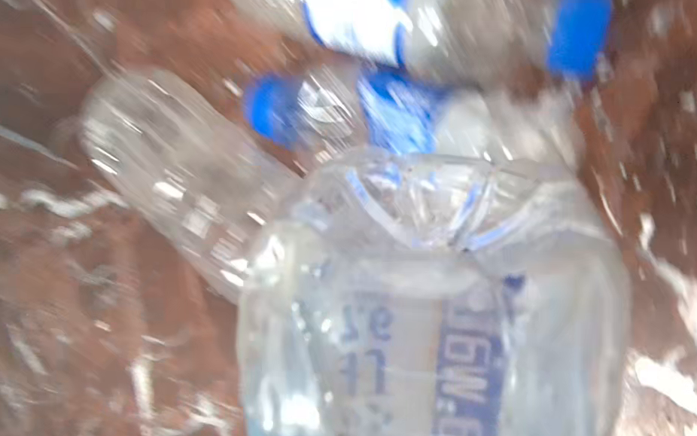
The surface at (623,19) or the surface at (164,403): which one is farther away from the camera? the surface at (164,403)
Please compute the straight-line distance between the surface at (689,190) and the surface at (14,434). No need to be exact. 50cm
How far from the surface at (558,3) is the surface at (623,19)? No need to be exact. 4cm
